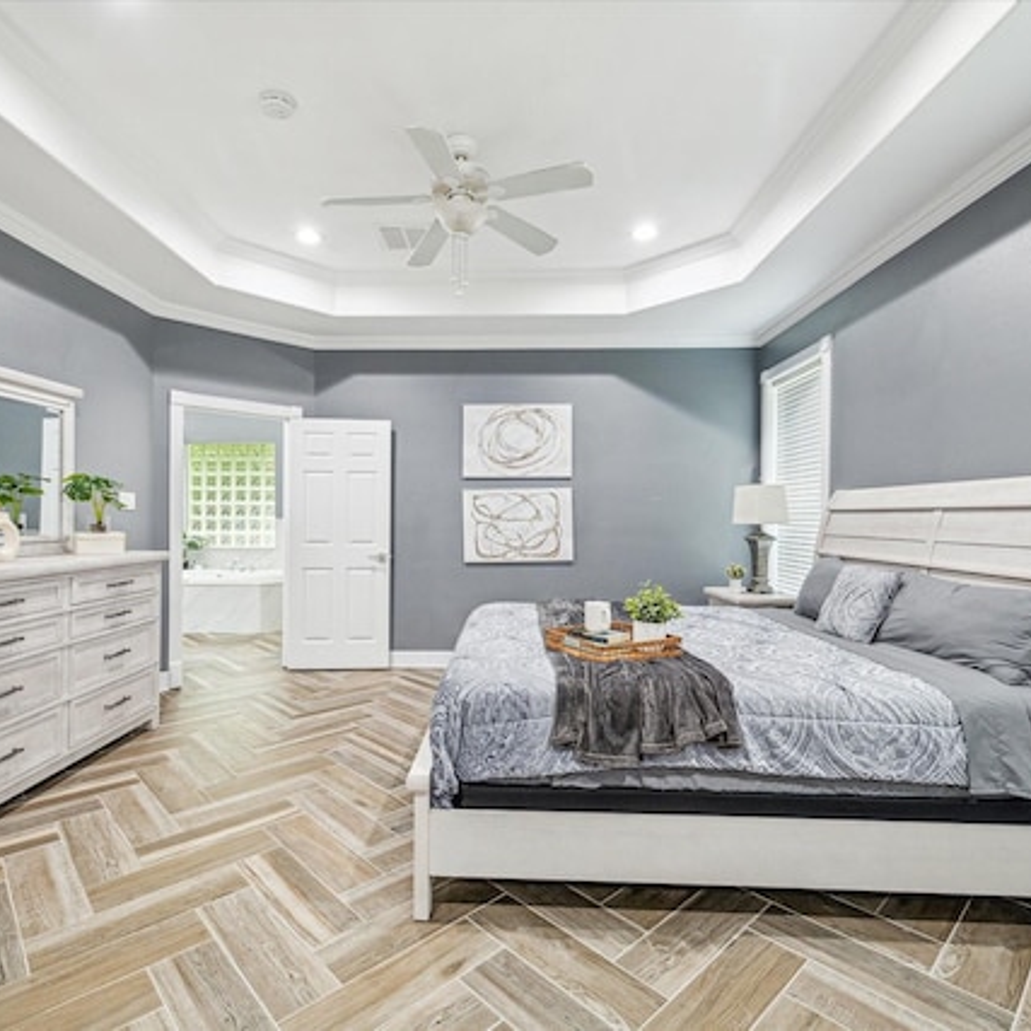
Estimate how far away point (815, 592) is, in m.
3.201
